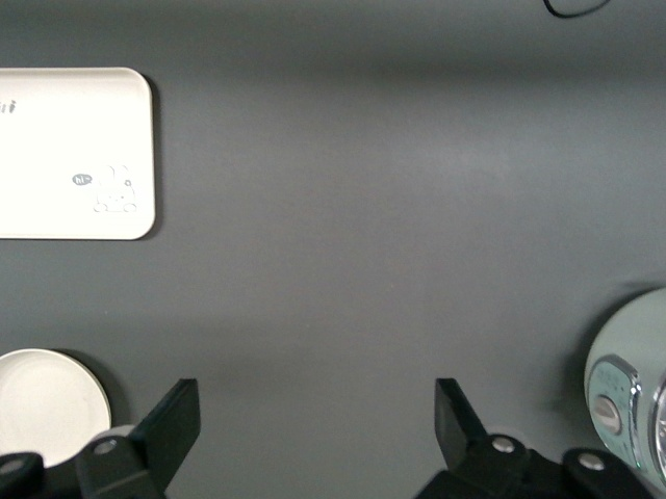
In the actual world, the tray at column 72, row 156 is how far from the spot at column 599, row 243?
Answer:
71.0 cm
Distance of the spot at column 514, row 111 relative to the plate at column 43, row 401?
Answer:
75.6 cm
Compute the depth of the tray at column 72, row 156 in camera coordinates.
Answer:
53.7 cm
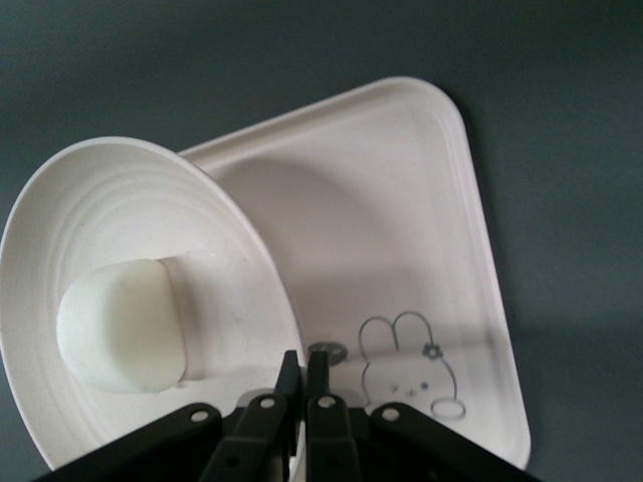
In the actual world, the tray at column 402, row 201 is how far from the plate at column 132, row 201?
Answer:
13.4 cm
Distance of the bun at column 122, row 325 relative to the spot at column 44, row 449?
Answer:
8.2 cm
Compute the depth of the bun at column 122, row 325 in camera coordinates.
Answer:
18.3 cm
